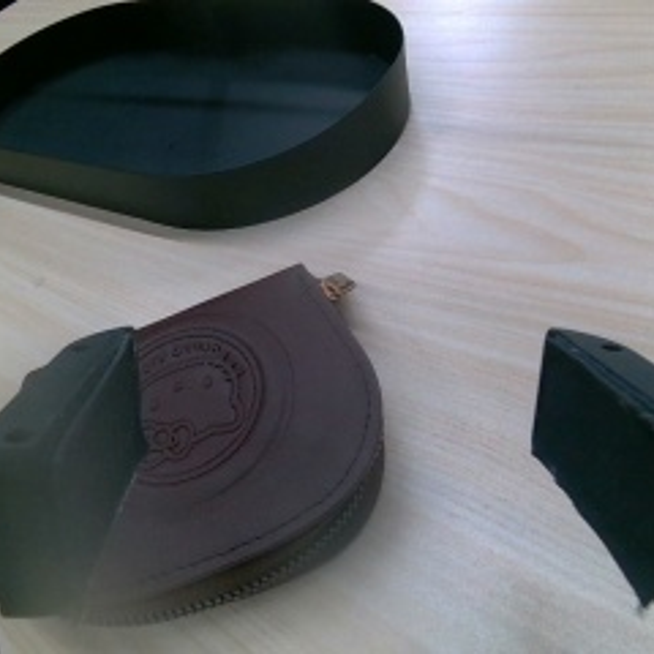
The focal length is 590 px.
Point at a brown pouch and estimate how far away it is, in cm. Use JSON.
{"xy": [252, 497], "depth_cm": 14.3}
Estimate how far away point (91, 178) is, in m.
0.273
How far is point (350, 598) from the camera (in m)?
0.147
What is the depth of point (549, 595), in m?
0.136
